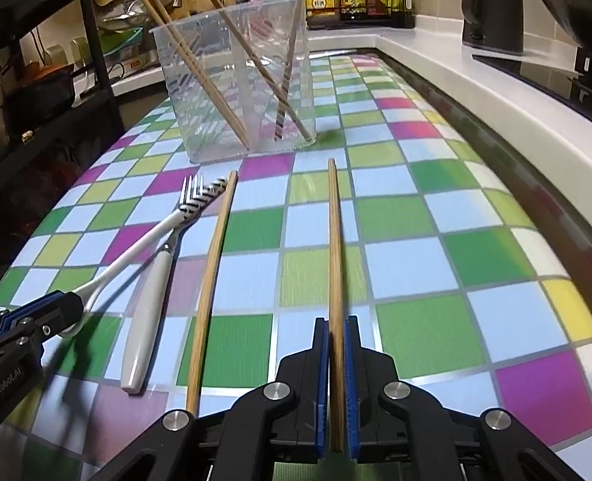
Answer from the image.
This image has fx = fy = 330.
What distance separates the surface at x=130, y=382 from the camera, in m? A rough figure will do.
0.14 m
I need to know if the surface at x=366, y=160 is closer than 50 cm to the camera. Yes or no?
Yes
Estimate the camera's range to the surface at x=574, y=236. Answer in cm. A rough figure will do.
19 cm
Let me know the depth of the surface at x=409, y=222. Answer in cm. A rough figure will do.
21 cm
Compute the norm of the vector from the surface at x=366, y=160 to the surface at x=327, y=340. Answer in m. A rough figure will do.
0.21 m
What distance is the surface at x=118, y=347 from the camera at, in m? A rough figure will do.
0.17 m
